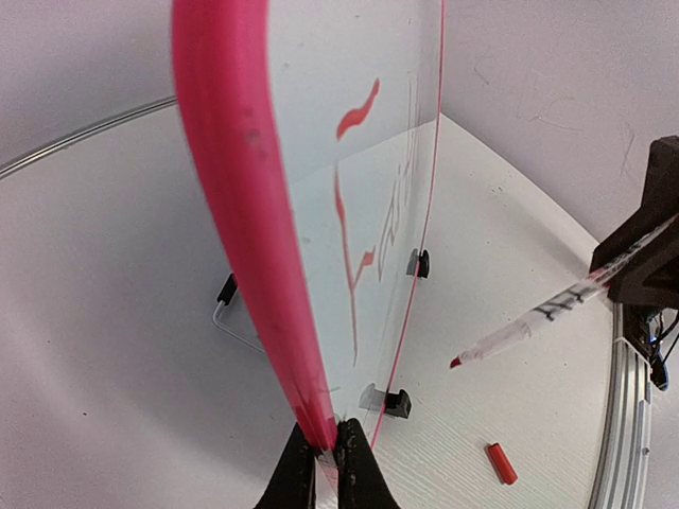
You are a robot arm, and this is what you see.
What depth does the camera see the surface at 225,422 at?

about 23.0 cm

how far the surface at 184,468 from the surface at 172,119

about 40.0 cm

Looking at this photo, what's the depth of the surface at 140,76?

about 40.7 cm

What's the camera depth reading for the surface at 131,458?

about 19.1 cm

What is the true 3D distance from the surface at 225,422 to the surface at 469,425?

about 21.1 cm

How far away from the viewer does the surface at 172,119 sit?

about 42.0 cm

